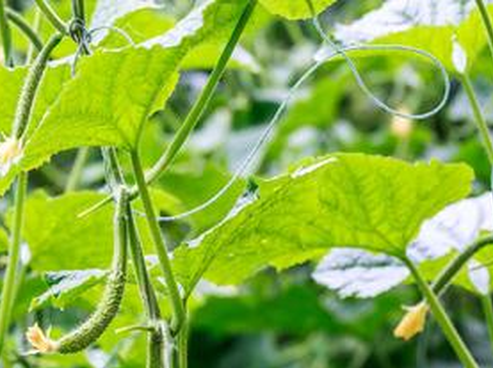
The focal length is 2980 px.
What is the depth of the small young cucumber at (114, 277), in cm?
195.8
